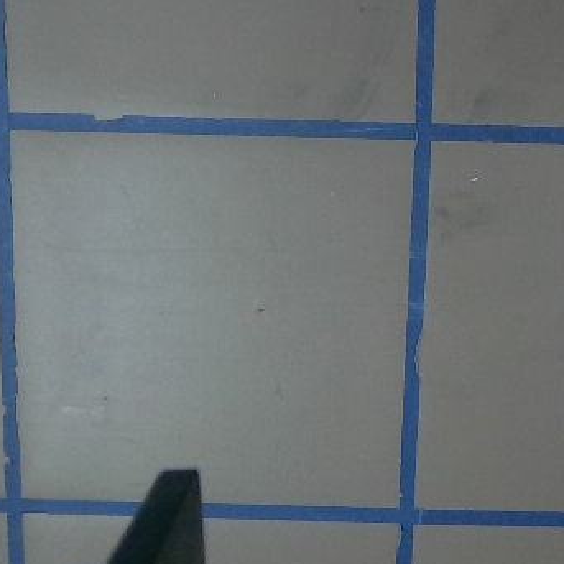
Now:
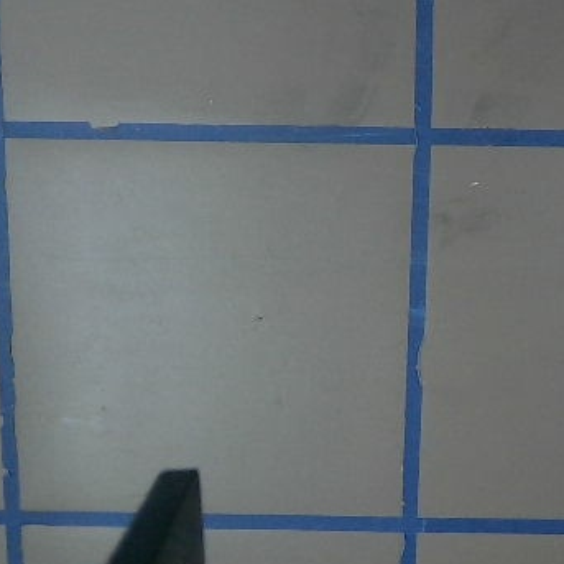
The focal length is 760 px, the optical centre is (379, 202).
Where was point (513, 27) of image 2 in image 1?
[514, 24]
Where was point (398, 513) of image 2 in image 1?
[395, 505]
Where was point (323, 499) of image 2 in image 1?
[321, 489]
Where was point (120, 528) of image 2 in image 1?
[120, 519]
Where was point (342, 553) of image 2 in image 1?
[340, 543]
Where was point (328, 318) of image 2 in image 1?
[327, 310]
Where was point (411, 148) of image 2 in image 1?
[412, 144]
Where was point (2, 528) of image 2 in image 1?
[3, 516]
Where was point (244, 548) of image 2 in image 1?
[242, 537]
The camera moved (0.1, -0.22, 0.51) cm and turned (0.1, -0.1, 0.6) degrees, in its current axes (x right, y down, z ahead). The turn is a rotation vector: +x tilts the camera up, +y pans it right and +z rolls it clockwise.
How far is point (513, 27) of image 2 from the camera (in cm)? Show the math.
Match in image 1: (514, 24)
Lens distortion: small
With the camera's turn undone = (514, 24) rotated by (-0.1, 0.1, -0.6) degrees = (513, 24)
Disparity in y = 24 − 27 = -3 px, too small to triangulate
Estimated depth ≈ 42.8 cm
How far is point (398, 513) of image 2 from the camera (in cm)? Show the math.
Match in image 1: (395, 505)
Lens distortion: small
With the camera's turn undone = (395, 505) rotated by (-0.1, 0.1, -0.6) degrees = (400, 506)
Disparity in y = 506 − 513 = -7 px, too small to triangulate
Estimated depth ≈ 46.9 cm
